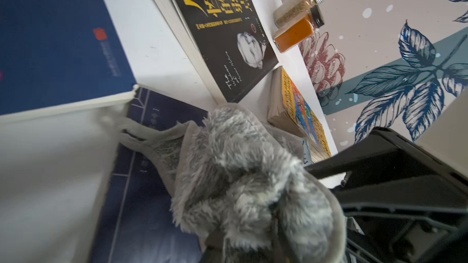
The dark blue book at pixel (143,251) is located 74 mm from the end effector's fingertips.
